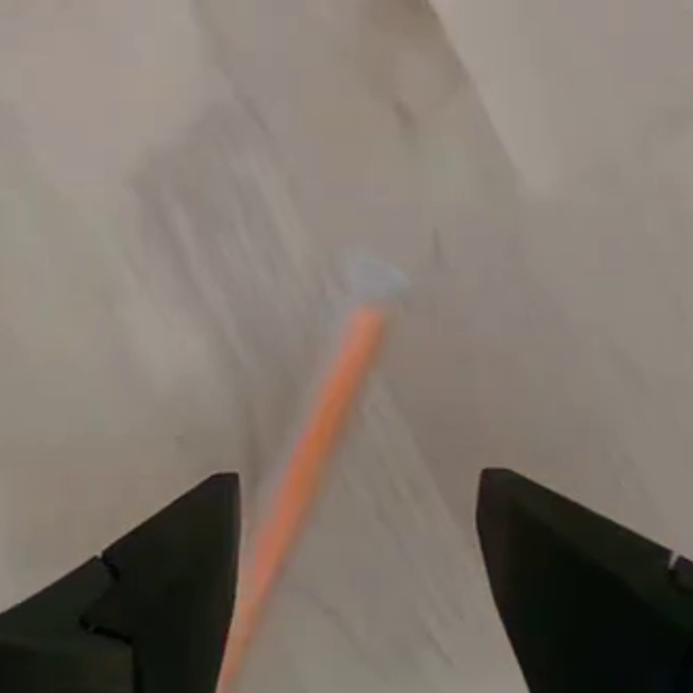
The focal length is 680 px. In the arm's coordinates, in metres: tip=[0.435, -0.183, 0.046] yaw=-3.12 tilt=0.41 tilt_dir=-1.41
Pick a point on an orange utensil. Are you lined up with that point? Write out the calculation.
Orange utensil: at (310, 453)
Where the gripper would land: (351, 473)
Gap right in the picture ≈ -0.009 m
Gap up in the picture ≈ 0.004 m
Picture right, in the arm's axes = (cos(yaw), sin(yaw)) = (cos(-3.12), sin(-3.12)) = (-1.000, -0.022)
Picture up, in the arm's axes = (-sin(yaw), cos(yaw)) = (0.022, -1.000)
Move = gap right × picture right + gap up × picture up = -0.009 × (-1.000, -0.022) + 0.004 × (0.022, -1.000) = (0.009, -0.004) m
New position = tip + move = (0.435, -0.183) + (0.009, -0.004) = (0.444, -0.187) m
Length of the move = √(0.009² + (-0.004)²) = 0.010 m
Lined up (within 0.02 m)? 0.010 < 0.02, so yes
